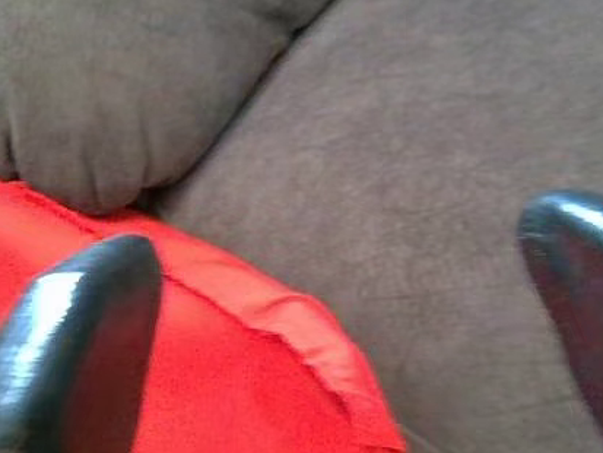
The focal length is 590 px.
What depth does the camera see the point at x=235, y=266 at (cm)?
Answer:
About 19.5 cm from the camera.
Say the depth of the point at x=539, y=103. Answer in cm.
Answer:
Roughly 24.8 cm.
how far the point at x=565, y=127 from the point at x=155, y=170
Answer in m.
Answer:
Around 0.185 m, point to point.
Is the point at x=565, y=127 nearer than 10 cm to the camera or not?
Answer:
No
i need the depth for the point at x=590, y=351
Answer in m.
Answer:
The camera is 0.083 m from the point at x=590, y=351.
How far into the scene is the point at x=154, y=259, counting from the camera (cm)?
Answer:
9.3 cm, roughly.
